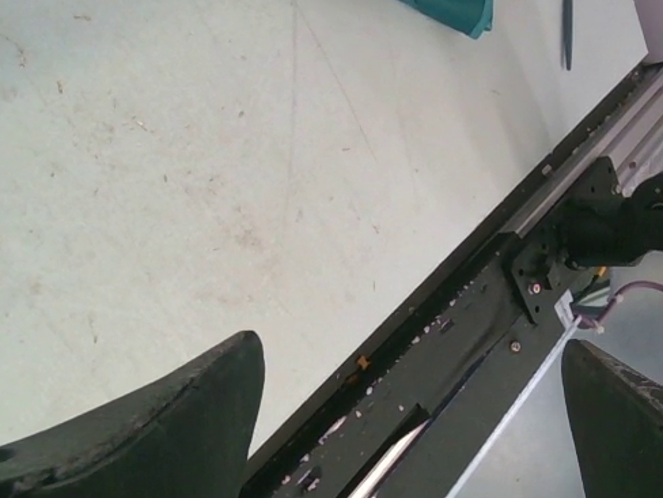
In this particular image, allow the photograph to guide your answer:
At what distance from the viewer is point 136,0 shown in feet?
1.070

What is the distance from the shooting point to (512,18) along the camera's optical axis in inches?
19.80

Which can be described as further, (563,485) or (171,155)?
(563,485)

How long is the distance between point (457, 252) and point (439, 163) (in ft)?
0.234

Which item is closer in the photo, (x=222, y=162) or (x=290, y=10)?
(x=222, y=162)

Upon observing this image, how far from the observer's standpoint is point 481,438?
1.520ft

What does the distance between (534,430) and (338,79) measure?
1.146 ft

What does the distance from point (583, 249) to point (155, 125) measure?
36.6 cm

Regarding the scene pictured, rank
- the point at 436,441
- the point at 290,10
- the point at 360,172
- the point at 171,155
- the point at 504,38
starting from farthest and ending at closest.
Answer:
1. the point at 504,38
2. the point at 436,441
3. the point at 360,172
4. the point at 290,10
5. the point at 171,155

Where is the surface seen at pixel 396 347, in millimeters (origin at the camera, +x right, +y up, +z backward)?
(48, -72, -422)

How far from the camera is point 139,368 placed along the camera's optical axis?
321 millimetres

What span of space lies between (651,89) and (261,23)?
499 millimetres

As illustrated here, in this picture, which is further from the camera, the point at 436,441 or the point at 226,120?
the point at 436,441

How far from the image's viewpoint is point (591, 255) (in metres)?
0.496

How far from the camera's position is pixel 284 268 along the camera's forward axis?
371 mm

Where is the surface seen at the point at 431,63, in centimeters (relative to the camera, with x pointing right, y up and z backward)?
(7.7, 14.1, -44.7)

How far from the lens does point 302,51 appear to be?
0.382 meters

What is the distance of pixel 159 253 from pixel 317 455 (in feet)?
0.532

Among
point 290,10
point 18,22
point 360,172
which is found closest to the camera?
point 18,22

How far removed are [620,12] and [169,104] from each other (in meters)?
0.517

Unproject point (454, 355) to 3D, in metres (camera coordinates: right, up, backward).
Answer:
(0.098, -0.085, -0.451)

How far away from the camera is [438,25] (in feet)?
1.481

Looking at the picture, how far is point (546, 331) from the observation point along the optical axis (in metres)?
0.515
